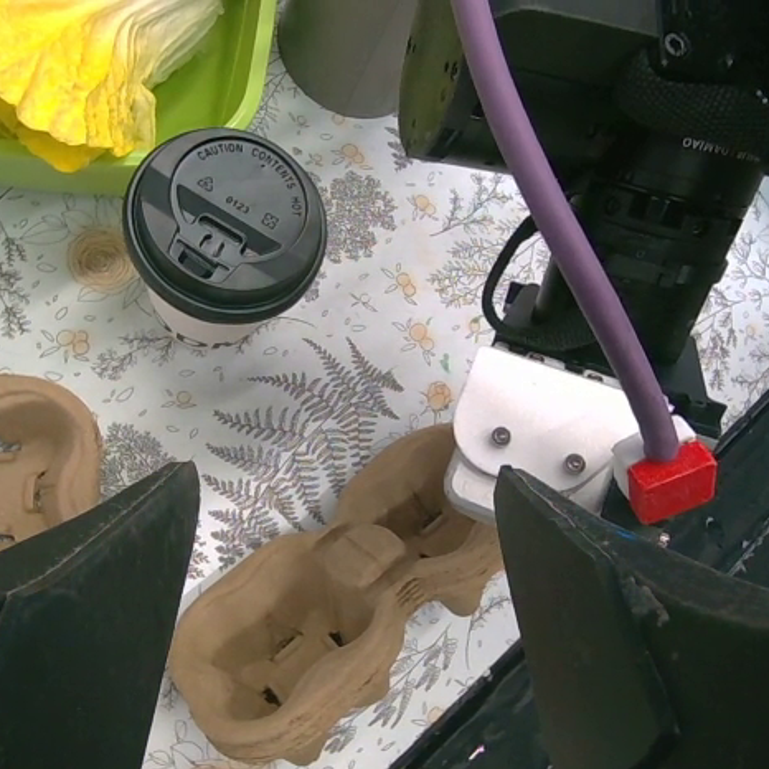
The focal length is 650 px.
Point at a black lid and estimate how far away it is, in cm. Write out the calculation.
Position in the image: (223, 213)
Edge pixels: (124, 226), (325, 226)
Span in pixels = 325 - 124 = 201 px
Actual span: about 8.5 cm
Depth = focal length * actual span / span in pixels = 650 * 8.5 / 201 = 27.5 cm
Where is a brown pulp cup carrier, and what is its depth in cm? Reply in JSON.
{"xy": [289, 644], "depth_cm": 34.0}
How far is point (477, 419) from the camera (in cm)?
17.6
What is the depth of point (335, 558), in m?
0.33
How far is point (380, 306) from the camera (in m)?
0.42
